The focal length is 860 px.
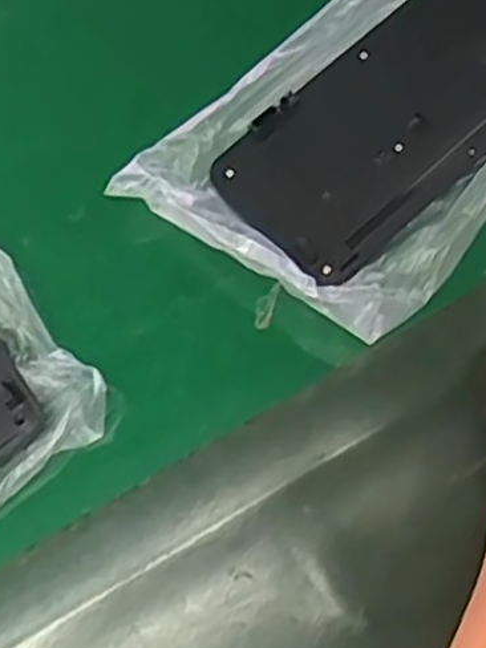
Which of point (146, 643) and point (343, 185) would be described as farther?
point (343, 185)

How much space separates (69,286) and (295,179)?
147 millimetres

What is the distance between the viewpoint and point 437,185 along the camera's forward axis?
0.507 meters

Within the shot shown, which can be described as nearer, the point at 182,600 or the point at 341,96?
the point at 182,600

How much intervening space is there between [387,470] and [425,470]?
0.81 inches

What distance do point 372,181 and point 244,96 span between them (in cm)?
9.6

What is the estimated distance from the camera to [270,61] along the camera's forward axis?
0.526 meters

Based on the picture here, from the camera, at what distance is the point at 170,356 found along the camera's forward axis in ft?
1.639

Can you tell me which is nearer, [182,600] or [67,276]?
[182,600]

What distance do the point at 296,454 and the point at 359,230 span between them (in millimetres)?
132

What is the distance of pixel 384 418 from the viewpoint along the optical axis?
1.560ft

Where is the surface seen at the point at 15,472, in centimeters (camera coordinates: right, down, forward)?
(-12.0, 7.7, 47.2)

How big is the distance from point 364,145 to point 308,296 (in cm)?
11.9

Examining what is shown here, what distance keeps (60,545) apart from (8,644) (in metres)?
0.054

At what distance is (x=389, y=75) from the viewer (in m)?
0.515

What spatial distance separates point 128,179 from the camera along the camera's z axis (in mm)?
497

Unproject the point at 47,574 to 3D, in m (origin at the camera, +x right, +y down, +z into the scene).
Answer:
(-0.101, 0.129, 0.467)

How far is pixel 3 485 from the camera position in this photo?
47.1cm

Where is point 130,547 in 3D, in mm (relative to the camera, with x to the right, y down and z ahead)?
(-59, 118, 471)

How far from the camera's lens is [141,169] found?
498mm

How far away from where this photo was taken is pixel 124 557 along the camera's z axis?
47.1 cm
